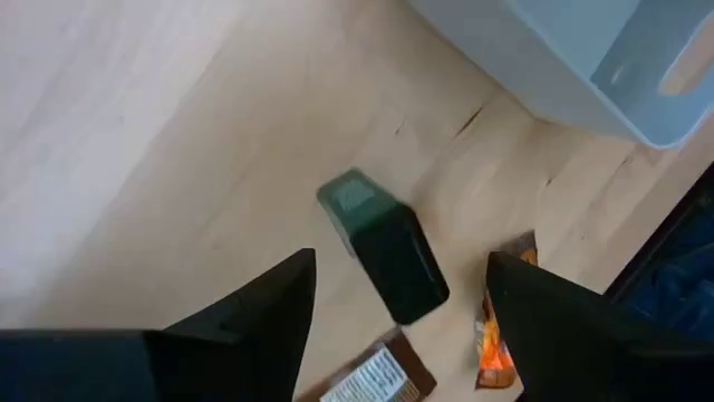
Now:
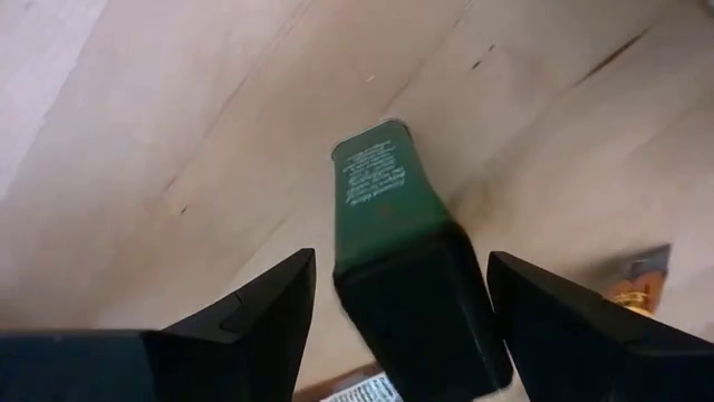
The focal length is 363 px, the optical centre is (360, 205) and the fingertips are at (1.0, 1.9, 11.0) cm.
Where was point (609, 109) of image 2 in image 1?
[476, 151]
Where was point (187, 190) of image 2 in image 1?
[215, 234]
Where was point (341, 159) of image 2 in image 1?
[328, 195]
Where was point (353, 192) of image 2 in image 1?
[345, 205]
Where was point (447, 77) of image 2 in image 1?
[383, 140]
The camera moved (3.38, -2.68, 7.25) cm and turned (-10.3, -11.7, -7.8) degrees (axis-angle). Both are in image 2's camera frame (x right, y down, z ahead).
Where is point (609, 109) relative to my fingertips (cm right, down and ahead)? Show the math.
Same point in image 1: (476, 151)
Lens distortion: small, but the shift is too small to rely on once the turn is undone
Depth by eye ≈ 14.8 cm
Right of the camera = (x - centre x) · depth / focal length = (609 - 360) · 14.8 / 363 = 10.2 cm
Down from the camera = (y - centre y) · depth / focal length = (109 - 205) · 14.8 / 363 = -3.9 cm
Offset = (right, down, depth) - fingertips = (10.2, -3.9, 14.8) - (1.0, 1.9, 11.0) = (9.2, -5.8, 3.8) cm
Would the fingertips close on that exact spot? no
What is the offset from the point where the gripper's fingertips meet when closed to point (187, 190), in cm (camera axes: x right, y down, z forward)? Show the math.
Same point in image 1: (215, 234)
Lens distortion: small
Corrected for the turn = (215, 234) rotated by (10.3, 11.7, 7.8) degrees = (297, 155)
Shift in x = 297 - 187 = 110 px
Pixels from centre = 297 - 360 = -63 px
Depth = (focal length · move right - pixels from centre · move ahead) / shift = (363 · 3.38 - (-63) · 7.25) / 110 = (1226.94 - (-456.75)) / 110 = 1683.69 / 110 = 15.3 cm
Right of the camera = (x - centre x) · depth / focal length = (187 - 360) · 15.3 / 363 = -7.3 cm
Down from the camera = (y - centre y) · depth / focal length = (190 - 205) · 15.3 / 363 = -0.6 cm
Offset = (right, down, depth) - fingertips = (-7.3, -0.6, 15.3) - (1.0, 1.9, 11.0) = (-8.3, -2.5, 4.3) cm
Would the fingertips close on that exact spot? no
